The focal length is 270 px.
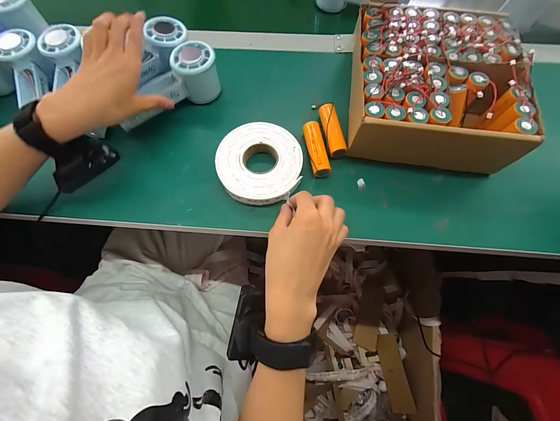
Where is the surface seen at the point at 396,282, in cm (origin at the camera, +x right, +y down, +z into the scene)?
(33.7, 20.8, 80.5)

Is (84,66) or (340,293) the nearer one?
(84,66)

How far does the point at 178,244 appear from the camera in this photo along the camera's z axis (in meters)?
0.497

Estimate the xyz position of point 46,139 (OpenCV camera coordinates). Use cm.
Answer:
(-23.6, -7.2, 26.1)

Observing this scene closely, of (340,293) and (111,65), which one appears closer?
(111,65)

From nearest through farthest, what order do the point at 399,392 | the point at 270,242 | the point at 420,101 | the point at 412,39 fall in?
the point at 270,242 → the point at 420,101 → the point at 412,39 → the point at 399,392

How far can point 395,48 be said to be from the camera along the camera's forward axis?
321 mm

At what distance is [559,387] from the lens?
0.461 meters

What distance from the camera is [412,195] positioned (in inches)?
13.12

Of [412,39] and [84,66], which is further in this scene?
[412,39]

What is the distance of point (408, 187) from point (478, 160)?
0.264ft

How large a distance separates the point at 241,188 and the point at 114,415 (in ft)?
0.726

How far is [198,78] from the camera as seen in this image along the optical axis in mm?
337

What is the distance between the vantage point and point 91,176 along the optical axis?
299mm

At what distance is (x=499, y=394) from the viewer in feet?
2.979

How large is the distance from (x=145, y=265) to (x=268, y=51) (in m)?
0.400

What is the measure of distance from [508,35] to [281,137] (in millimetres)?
300

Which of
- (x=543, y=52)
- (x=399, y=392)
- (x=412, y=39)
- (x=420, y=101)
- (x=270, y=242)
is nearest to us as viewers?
(x=270, y=242)

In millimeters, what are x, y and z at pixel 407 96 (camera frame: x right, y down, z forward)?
(140, -125, 298)

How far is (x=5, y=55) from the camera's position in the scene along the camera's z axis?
0.336m

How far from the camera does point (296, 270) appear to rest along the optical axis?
23.9cm

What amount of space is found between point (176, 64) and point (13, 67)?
0.230 metres

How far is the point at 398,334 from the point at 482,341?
18.9cm
